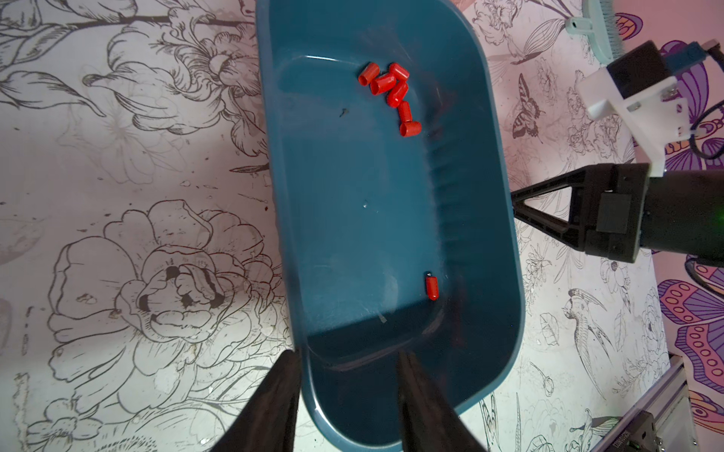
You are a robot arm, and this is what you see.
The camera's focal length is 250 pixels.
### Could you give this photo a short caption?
Small red cylinders in a blue bin

### Current distance from fingertips to the seven screw protection sleeves at column 398, row 93 (centimetres)?
19.4cm.

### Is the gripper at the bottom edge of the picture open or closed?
The gripper is open, with its two black fingers apart.

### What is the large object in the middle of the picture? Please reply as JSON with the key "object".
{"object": "blue plastic bin"}

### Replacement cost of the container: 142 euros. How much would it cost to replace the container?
It would cost 142 euros to replace.

